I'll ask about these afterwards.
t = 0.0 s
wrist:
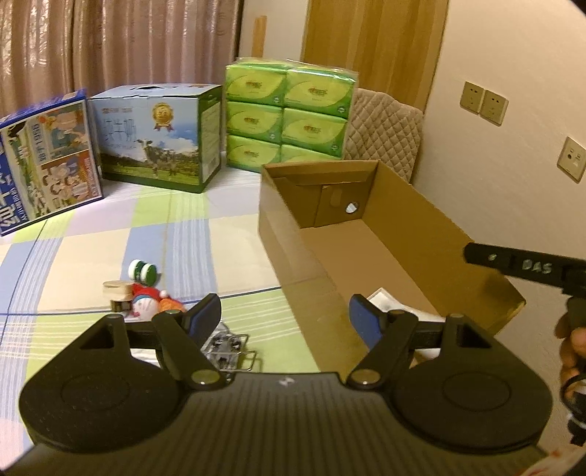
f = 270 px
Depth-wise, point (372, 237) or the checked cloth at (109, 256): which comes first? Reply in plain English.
The checked cloth at (109, 256), I think.
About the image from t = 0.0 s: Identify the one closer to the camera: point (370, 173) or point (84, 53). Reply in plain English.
Point (370, 173).
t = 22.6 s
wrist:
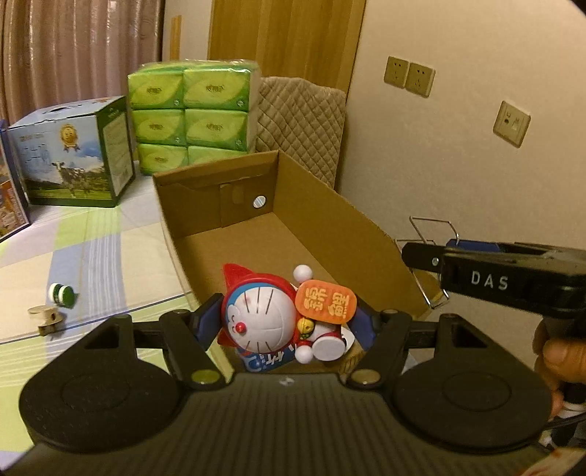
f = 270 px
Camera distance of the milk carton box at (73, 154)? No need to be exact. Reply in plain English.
Maybe 39 cm.
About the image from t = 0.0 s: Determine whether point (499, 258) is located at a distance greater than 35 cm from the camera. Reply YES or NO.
NO
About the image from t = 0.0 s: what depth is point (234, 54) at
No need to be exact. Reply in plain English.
It's about 118 cm away.
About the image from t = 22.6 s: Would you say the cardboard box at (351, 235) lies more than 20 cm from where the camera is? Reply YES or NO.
YES
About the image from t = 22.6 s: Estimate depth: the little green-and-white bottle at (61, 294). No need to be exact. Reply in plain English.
Maybe 28 cm.
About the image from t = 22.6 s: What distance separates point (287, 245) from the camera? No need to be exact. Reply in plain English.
Roughly 46 cm from the viewpoint.
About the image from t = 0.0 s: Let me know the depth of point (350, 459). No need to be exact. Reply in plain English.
4 cm.
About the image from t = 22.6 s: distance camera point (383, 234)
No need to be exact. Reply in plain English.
Roughly 30 cm from the viewpoint.
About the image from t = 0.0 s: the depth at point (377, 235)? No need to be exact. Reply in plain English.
Around 49 cm.
